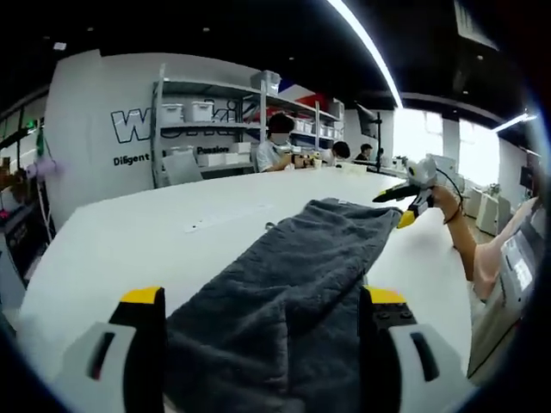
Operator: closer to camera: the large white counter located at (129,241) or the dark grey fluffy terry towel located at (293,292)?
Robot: The dark grey fluffy terry towel
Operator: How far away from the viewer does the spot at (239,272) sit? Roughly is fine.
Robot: 0.24m
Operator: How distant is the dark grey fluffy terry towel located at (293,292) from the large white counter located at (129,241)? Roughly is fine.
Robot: 0.39m
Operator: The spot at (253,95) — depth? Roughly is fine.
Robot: 2.42m
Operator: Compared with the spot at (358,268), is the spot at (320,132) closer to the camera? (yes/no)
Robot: No
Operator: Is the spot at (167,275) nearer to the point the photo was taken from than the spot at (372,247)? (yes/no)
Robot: Yes
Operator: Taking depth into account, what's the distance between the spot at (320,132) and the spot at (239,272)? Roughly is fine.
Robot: 4.19m
